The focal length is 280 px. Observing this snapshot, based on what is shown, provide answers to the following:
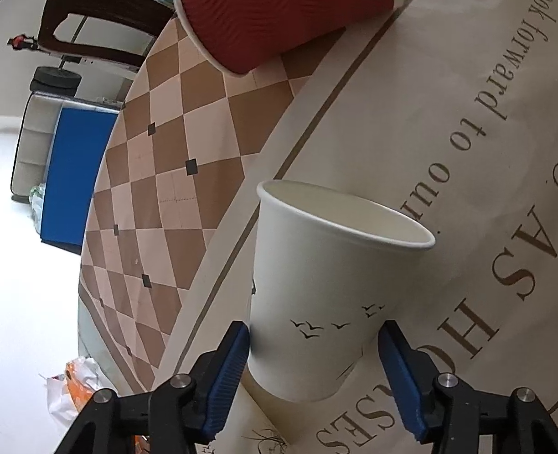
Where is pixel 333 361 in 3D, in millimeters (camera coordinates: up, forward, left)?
(-50, 94, -20)

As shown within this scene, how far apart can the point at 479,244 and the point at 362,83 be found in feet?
0.358

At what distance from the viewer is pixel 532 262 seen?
95 mm

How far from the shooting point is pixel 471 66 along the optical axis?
0.355 feet

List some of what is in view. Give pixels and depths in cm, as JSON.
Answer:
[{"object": "white cup", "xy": [323, 294], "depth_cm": 8.0}]

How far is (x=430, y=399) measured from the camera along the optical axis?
0.059 m

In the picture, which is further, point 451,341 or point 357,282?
point 451,341

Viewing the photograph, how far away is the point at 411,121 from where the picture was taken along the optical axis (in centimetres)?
12.9

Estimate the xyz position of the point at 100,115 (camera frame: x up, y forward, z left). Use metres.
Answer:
(0.367, 0.720, 0.584)

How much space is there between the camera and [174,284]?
0.227 metres

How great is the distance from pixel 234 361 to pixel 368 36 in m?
0.187

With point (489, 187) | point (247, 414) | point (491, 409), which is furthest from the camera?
point (247, 414)

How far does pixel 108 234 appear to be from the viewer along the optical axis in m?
0.299

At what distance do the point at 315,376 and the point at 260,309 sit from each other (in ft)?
0.113

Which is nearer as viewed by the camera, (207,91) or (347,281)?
(347,281)

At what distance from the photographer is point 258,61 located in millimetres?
151

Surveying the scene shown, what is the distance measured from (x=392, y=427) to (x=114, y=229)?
13.00 inches

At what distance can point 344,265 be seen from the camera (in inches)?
2.99
